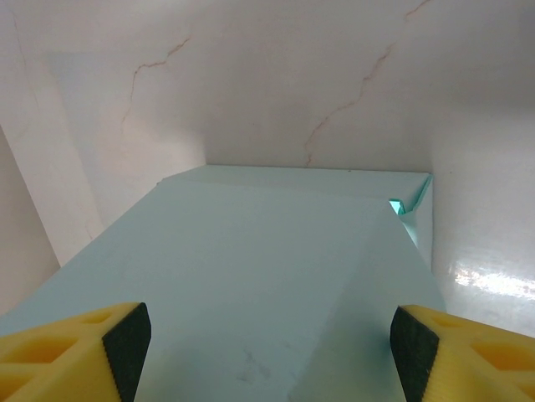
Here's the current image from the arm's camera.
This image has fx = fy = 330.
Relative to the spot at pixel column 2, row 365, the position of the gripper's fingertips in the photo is higher.
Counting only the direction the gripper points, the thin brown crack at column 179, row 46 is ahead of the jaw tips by 0.162 metres.
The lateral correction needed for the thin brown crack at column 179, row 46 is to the left.
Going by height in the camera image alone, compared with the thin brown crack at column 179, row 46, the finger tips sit lower.
